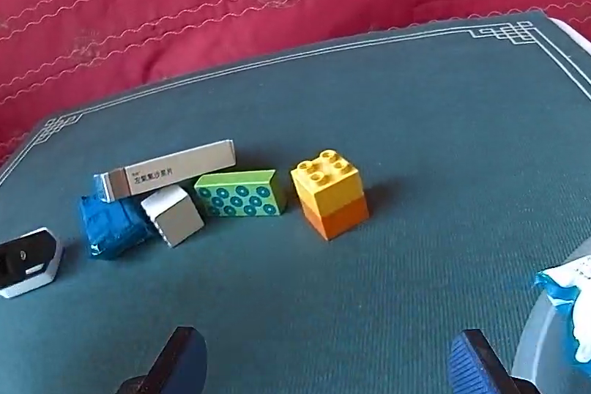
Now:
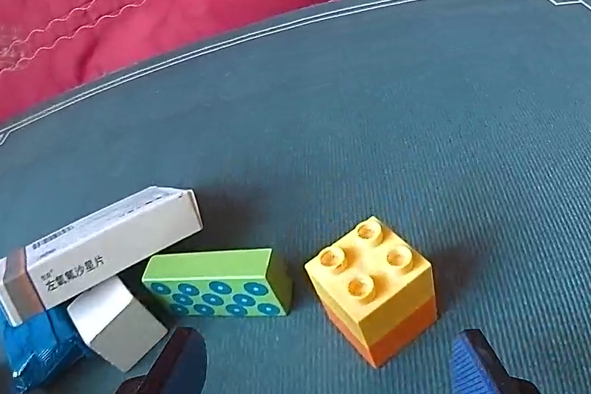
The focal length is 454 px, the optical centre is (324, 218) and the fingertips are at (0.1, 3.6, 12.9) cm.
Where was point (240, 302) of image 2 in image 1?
[253, 204]
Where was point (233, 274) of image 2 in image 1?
[251, 181]
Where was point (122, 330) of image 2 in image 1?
[178, 215]
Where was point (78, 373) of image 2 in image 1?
[140, 249]
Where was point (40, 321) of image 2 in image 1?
[118, 211]
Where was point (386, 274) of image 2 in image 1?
[333, 173]
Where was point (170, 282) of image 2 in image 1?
[212, 187]
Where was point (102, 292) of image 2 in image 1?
[168, 191]
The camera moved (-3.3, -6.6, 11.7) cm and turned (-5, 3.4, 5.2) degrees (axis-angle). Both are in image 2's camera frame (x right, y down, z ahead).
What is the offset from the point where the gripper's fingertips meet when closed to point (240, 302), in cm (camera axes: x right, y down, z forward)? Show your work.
In image 1: (253, 204)
Lens distortion: small
With the camera's turn undone = (253, 204) rotated by (5, -3.4, -5.2) degrees = (222, 172)
Shift in y = 172 - 302 = -130 px
Pixels from centre = 172 - 218 = -46 px
Depth = (focal length · move down - pixels from centre · move ahead) / shift = (454 · (-6.6) - (-46) · 11.7) / (-130) = (-2996.4 - (-538.2)) / (-130) = -2458.2 / (-130) = 18.9 cm
Right of the camera = (x - centre x) · depth / focal length = (240 - 324) · 18.9 / 454 = -3.5 cm
Down from the camera = (y - centre y) · depth / focal length = (302 - 218) · 18.9 / 454 = 3.5 cm
Offset = (right, down, depth) - fingertips = (-3.5, 3.5, 18.9) - (0.1, 3.6, 12.9) = (-3.6, -0.1, 6.0) cm
Between the fingers? no
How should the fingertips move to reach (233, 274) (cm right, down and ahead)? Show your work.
In image 1: (251, 181)
Lens distortion: small
With the camera's turn undone = (251, 181) rotated by (5, -3.4, -5.2) degrees = (217, 148)
Shift in y = 148 - 274 = -126 px
Pixels from centre = 148 - 218 = -70 px
Depth = (focal length · move down - pixels from centre · move ahead) / shift = (454 · (-6.6) - (-70) · 11.7) / (-126) = (-2996.4 - (-819)) / (-126) = -2177.4 / (-126) = 17.3 cm
Right of the camera = (x - centre x) · depth / focal length = (233 - 324) · 17.3 / 454 = -3.5 cm
Down from the camera = (y - centre y) · depth / focal length = (274 - 218) · 17.3 / 454 = 2.1 cm
Offset = (right, down, depth) - fingertips = (-3.5, 2.1, 17.3) - (0.1, 3.6, 12.9) = (-3.6, -1.5, 4.4) cm
Between the fingers? no
